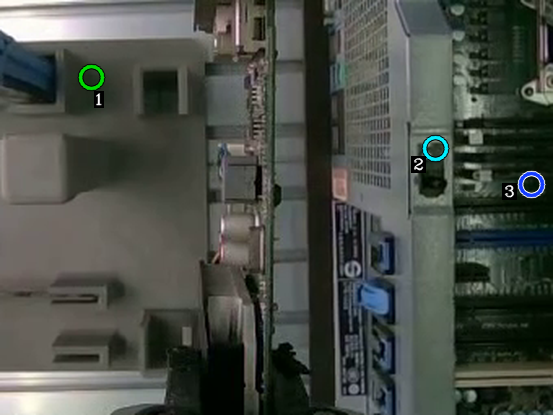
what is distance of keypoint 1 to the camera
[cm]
Estimated at 38.5 cm.

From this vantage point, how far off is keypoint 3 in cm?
Estimated at 40.1 cm.

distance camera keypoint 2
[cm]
Close to 24.2 cm.

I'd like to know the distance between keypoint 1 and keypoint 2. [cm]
About 23.1 cm.

